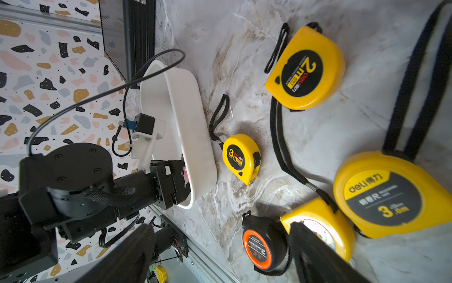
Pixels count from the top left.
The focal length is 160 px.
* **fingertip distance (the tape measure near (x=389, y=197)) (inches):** 4.6
